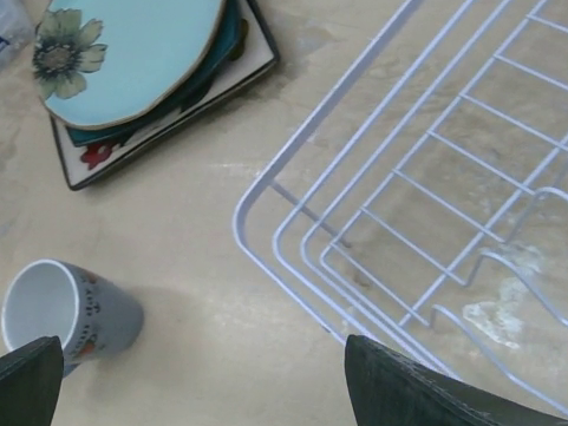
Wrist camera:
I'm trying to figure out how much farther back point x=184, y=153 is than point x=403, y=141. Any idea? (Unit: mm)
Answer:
~60 millimetres
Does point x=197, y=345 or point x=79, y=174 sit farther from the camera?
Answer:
point x=79, y=174
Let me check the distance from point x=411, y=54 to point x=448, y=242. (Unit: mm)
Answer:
~135 millimetres
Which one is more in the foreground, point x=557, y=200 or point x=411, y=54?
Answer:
point x=557, y=200
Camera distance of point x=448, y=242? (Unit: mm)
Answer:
~328 millimetres
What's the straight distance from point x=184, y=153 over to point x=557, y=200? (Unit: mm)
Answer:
~259 millimetres
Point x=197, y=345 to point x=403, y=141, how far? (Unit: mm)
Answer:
~201 millimetres
